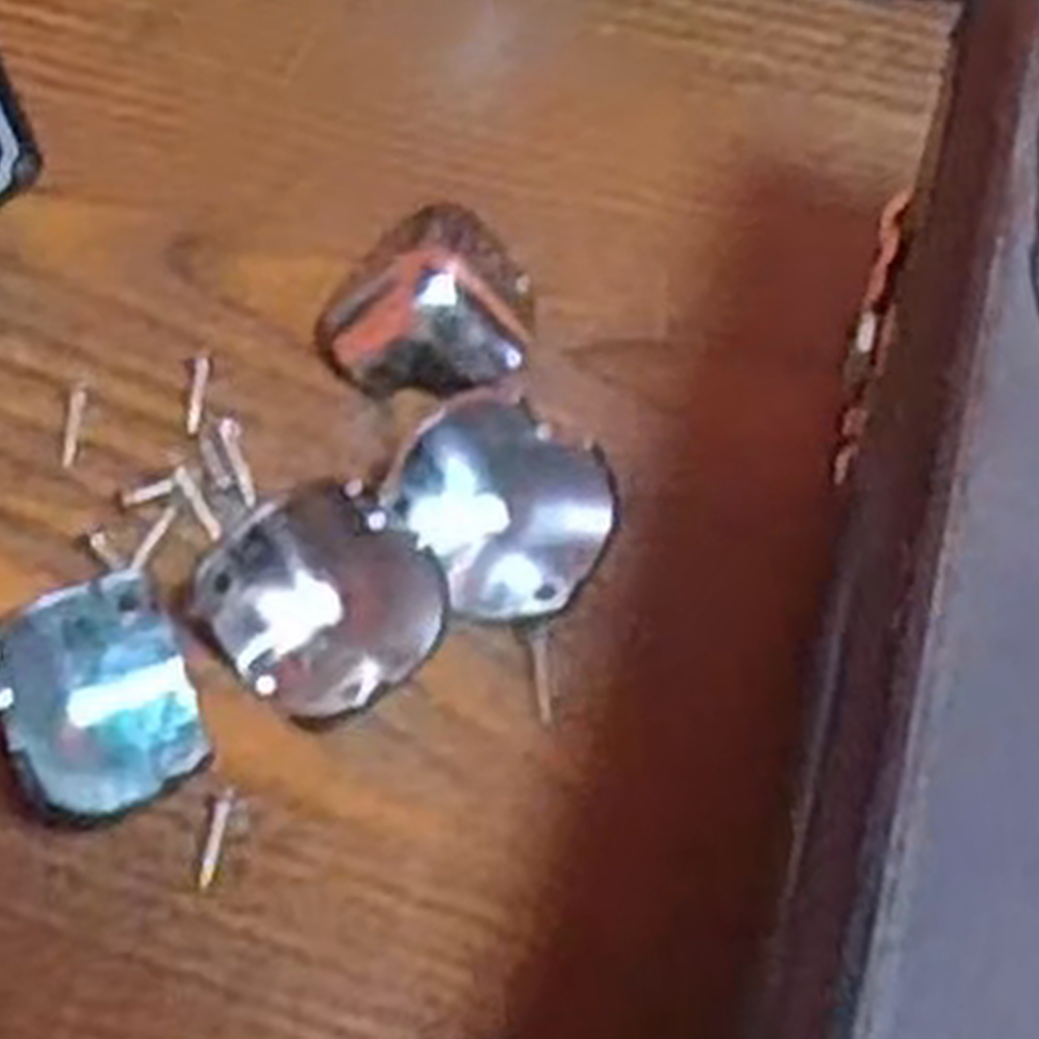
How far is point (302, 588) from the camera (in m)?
0.307
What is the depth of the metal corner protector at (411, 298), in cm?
35.8
